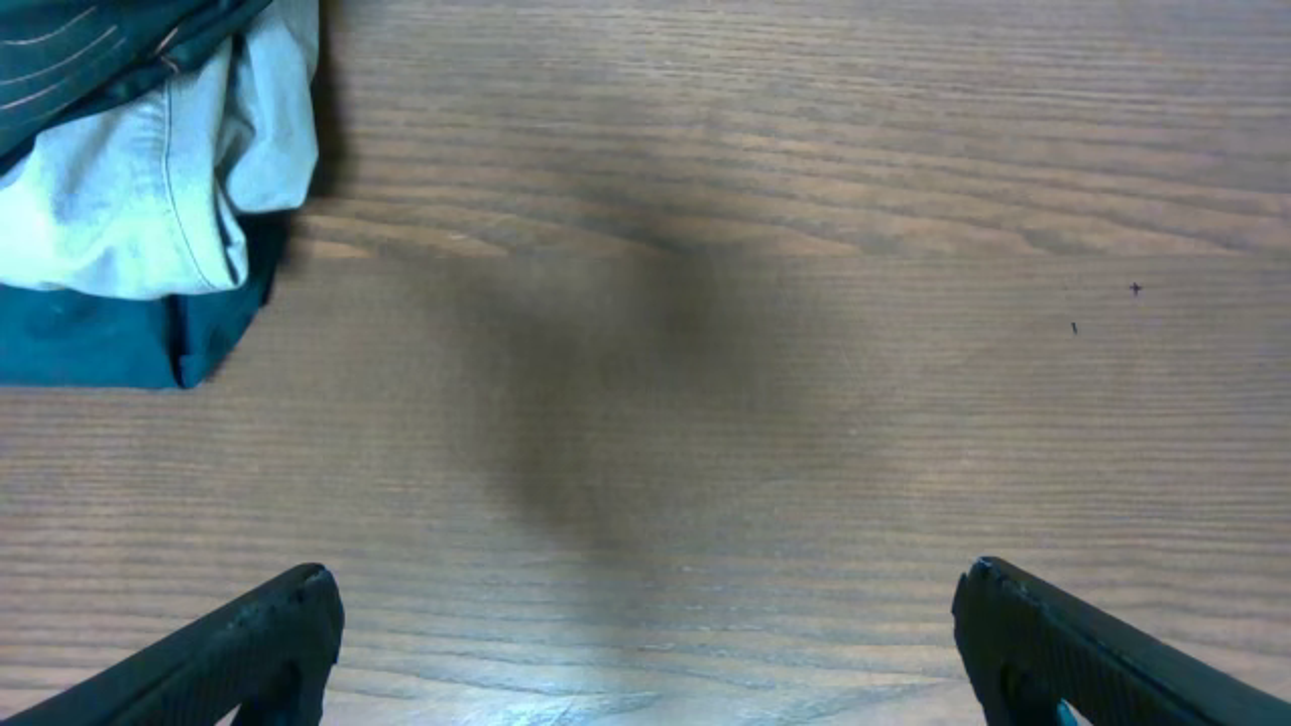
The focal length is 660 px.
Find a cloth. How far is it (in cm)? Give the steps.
Pixel: (128, 192)
Opposite edges: (135, 100), (238, 283)
Size in pixels = sqrt((238 - 135)^2 + (283 - 100)^2) = 210 px
True size ≈ 7.5 cm
Distance = focal length * true size / size in pixels = 660 * 7.5 / 210 = 23.6 cm
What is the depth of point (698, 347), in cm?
28.3
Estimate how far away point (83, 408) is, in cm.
26.7
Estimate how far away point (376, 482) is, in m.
0.263
